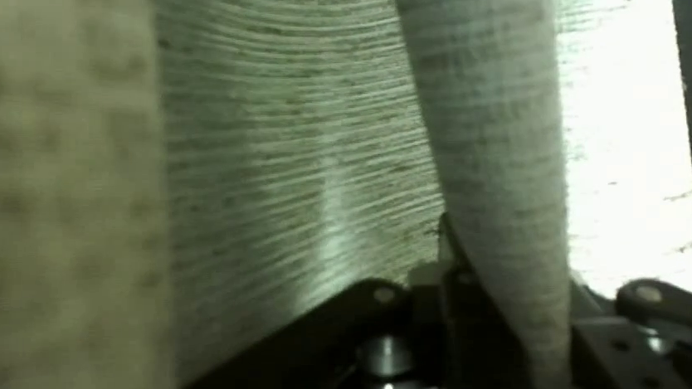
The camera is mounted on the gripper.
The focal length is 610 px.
camera-to-point at [450, 273] distance:
0.123 meters.
camera-to-point at [642, 353] distance:
0.095 meters.
viewer distance to the point at [501, 216]:
0.105 meters.
the point at [518, 370] depth from viewpoint:
0.093 meters.
